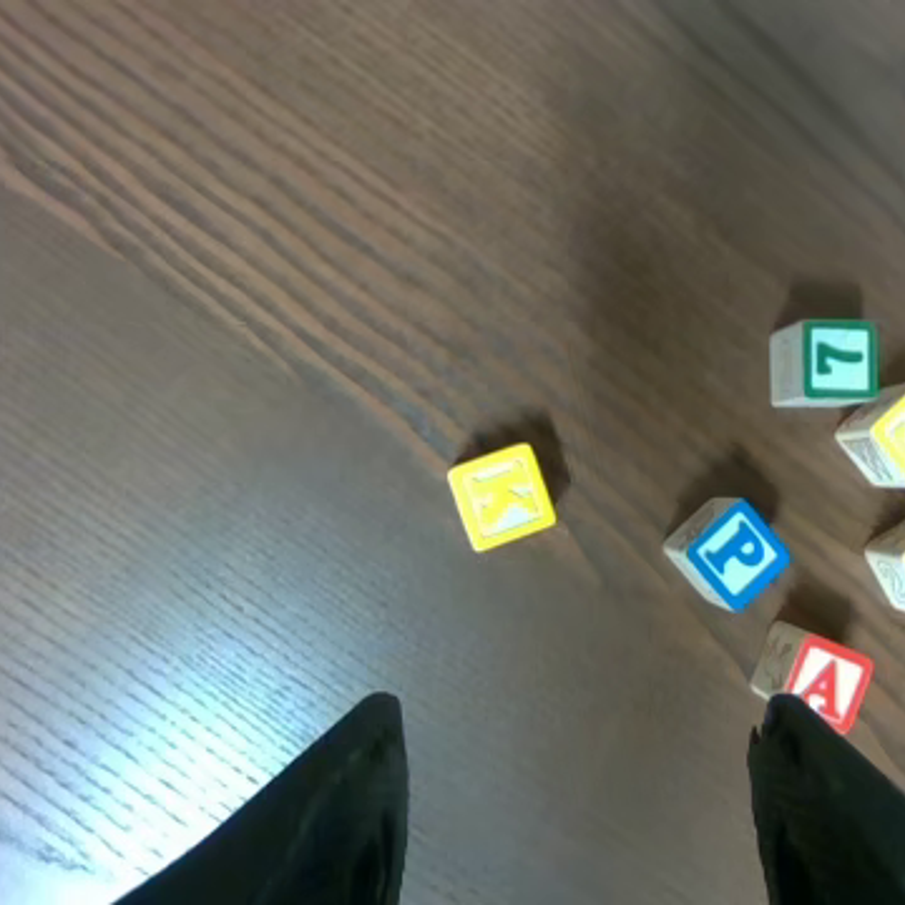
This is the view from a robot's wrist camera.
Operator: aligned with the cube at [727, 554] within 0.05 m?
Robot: No.
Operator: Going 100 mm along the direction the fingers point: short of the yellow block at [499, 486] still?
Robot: Yes.
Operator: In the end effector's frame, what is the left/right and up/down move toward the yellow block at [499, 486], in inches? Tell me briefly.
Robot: You'd move 1.0 in to the left and 2.4 in down.
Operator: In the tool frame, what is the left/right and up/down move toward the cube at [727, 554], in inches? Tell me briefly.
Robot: It's 2.2 in to the right and 3.5 in down.
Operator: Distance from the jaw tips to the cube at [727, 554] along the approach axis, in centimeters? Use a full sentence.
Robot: Only counting the approach direction, the cube at [727, 554] is forward of the fingertip plane by 17.7 cm.
